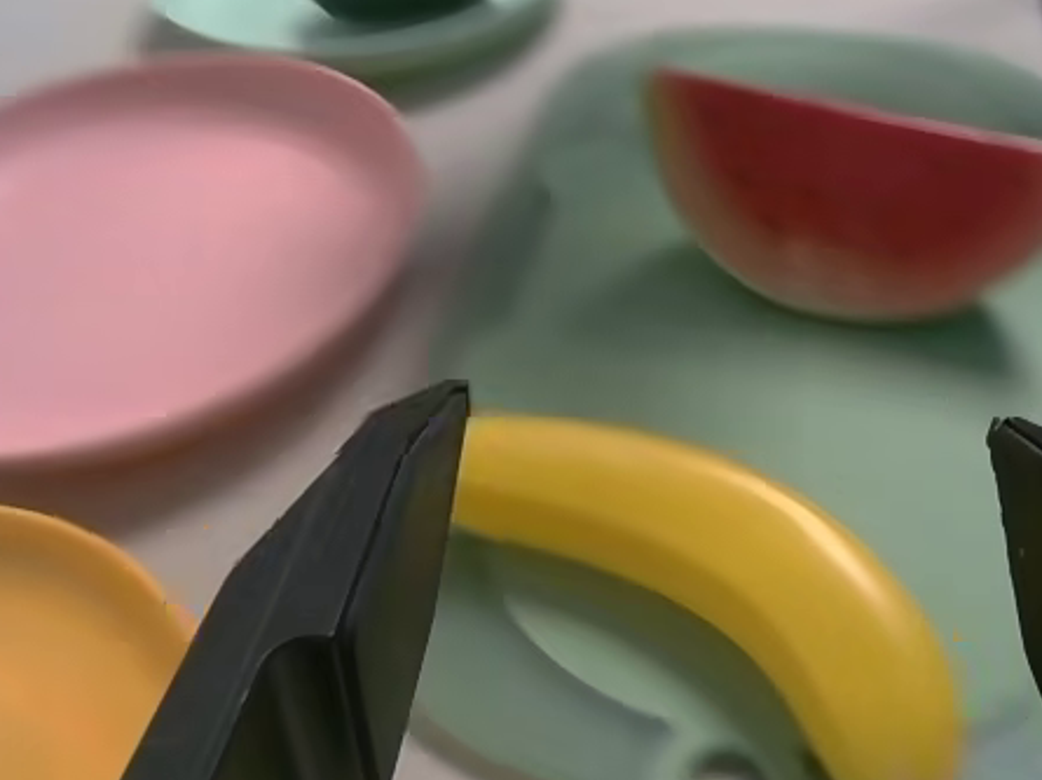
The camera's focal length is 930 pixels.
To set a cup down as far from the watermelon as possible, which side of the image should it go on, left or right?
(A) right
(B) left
(B)

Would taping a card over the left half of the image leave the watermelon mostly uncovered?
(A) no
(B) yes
(B)

